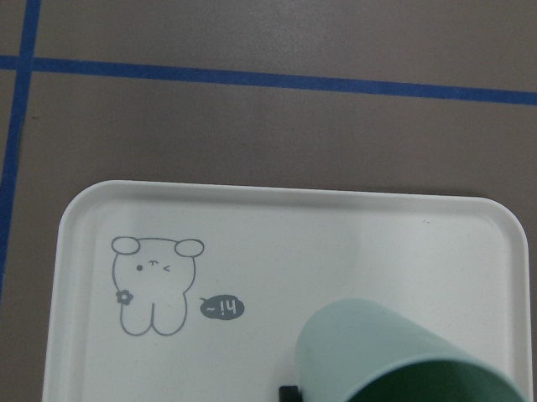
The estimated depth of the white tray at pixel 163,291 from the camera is 25.4 cm.
